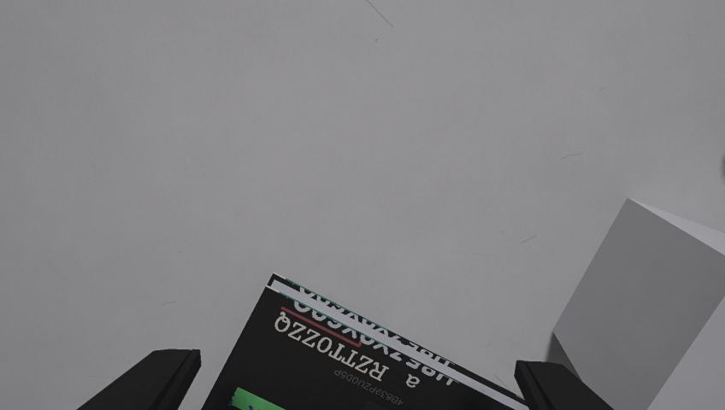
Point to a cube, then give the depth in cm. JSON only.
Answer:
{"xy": [651, 314], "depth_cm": 12.3}

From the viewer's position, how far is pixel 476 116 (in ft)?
0.483

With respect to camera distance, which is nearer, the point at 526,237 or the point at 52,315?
the point at 526,237

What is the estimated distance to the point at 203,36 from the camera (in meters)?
0.145

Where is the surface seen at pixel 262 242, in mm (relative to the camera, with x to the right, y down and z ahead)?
(-35, 13, 165)

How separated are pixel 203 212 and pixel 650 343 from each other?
13.9 centimetres

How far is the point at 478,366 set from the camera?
0.174 m

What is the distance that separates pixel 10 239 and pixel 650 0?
0.738 ft

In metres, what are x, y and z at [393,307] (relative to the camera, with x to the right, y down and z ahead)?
(0.011, 0.037, 0.169)

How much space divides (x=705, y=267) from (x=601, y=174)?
0.046 metres

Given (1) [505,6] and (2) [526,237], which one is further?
(2) [526,237]

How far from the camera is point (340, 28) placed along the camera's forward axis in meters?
0.142

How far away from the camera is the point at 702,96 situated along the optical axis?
0.464ft

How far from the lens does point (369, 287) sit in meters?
0.167

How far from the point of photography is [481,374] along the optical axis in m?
0.175

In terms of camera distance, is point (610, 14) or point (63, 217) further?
point (63, 217)

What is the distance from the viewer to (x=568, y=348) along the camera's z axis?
0.506ft

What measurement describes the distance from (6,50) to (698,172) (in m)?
0.223
